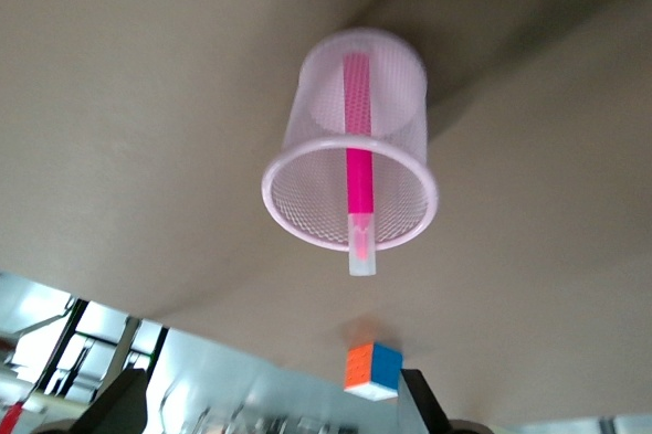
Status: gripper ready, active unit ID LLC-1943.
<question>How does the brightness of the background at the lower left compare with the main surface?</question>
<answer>The background at the lower left has bright, washed-out areas, while the main surface is duller.</answer>
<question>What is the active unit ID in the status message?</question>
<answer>The active unit ID is LLC-1943.</answer>
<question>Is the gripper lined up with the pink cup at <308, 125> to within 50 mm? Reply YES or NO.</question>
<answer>NO</answer>
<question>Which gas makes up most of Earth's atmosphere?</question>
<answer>Nitrogen makes up most of Earth's atmosphere.</answer>
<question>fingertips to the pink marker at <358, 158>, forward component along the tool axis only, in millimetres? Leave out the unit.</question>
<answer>73</answer>
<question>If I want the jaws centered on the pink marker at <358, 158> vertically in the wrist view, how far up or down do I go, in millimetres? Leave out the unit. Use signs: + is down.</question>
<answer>-87</answer>
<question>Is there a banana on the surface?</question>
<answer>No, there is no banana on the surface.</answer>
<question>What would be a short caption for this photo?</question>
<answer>Pink mesh holder and puzzle cube</answer>
